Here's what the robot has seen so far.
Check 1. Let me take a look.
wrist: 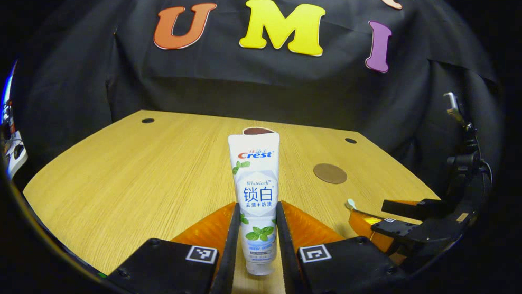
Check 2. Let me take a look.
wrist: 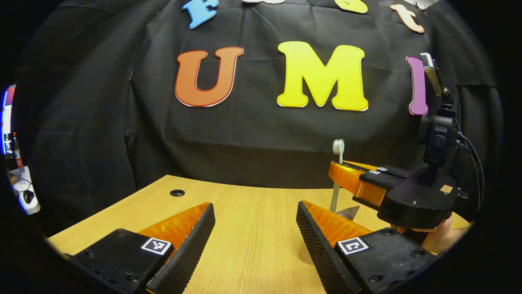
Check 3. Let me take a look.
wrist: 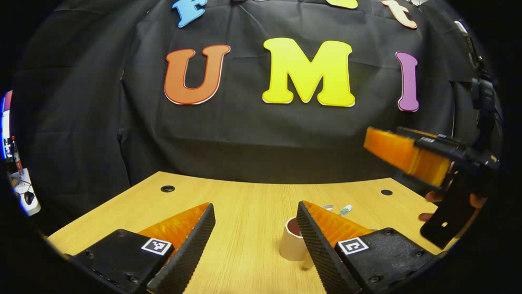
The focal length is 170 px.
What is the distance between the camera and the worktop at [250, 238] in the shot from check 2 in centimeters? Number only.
31
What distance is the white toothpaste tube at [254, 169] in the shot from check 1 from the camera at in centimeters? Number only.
12
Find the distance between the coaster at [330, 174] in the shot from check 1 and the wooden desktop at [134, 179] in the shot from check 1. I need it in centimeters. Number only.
42
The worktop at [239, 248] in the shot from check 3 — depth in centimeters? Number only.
28
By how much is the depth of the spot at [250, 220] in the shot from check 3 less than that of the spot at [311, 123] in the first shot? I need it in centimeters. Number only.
35
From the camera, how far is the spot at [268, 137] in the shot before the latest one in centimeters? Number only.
58
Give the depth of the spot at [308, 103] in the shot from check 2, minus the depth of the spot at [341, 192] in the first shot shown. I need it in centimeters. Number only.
24
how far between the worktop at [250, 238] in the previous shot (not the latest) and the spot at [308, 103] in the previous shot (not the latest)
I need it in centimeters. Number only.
50
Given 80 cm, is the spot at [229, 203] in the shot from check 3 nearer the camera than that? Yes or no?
Yes.
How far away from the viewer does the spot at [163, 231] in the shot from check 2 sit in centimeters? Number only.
9
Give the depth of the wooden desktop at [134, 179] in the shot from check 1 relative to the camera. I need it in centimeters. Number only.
25
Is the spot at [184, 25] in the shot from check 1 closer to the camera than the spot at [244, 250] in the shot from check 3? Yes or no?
No.
